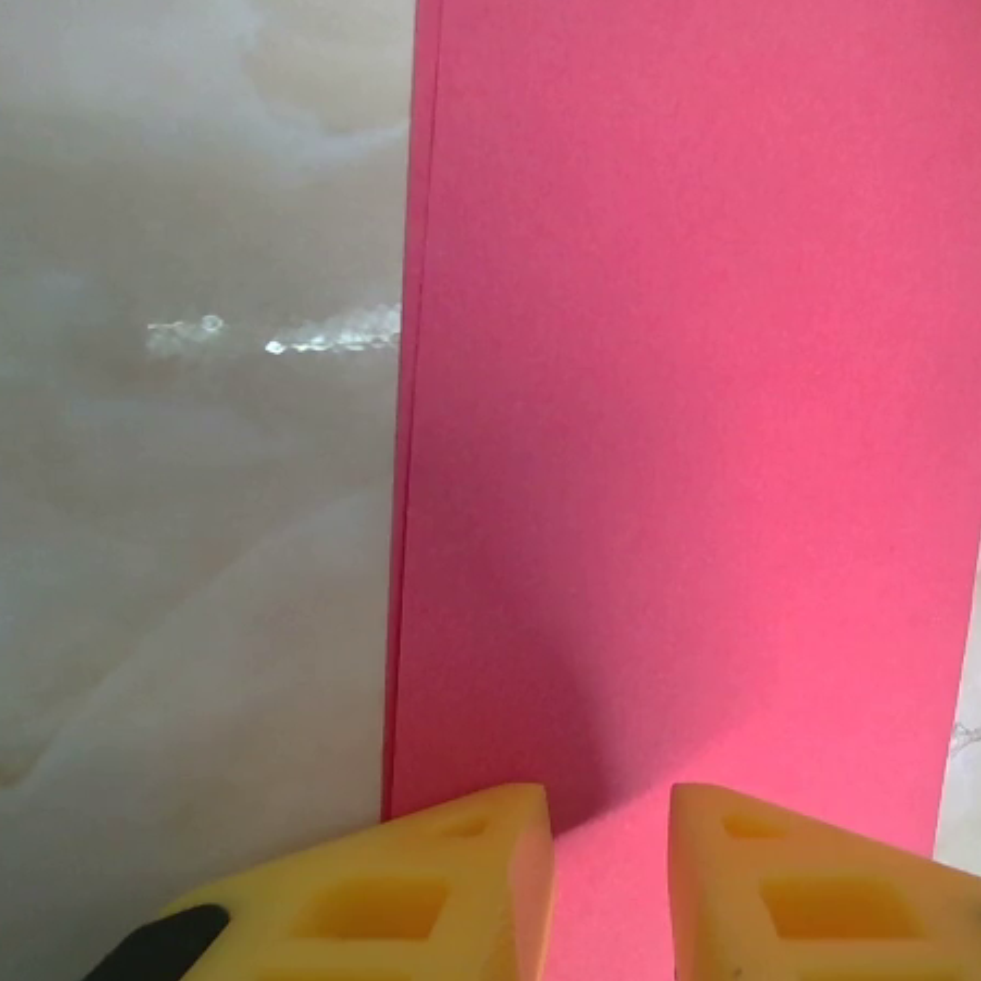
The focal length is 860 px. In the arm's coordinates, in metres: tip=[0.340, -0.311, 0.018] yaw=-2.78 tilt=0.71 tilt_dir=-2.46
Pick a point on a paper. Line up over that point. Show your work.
Paper: pixel (612, 816)
Spot straight below the gripper: (584, 807)
Gap right in the picture ~ 0.004 m
Gap up in the picture ~ -0.004 m
Picture right, in the arm's axes = (cos(yaw), sin(yaw)) = (cos(-2.78), sin(-2.78)) = (-0.935, -0.354)
Picture up, in the arm's axes = (-sin(yaw), cos(yaw)) = (0.354, -0.935)
Move = gap right * picture right + gap up * picture up = 0.004 * (-0.935, -0.354) + (-0.004) * (0.354, -0.935) = (-0.005, 0.002) m
Goal = tip + move = (0.340, -0.311) + (-0.005, 0.002) = (0.335, -0.309) m
Distance to move = sqrt((-0.005)**2 + 0.002**2) = 0.005 m
Lined up before moving (within 0.02 m)? 0.005 < 0.02, so yes
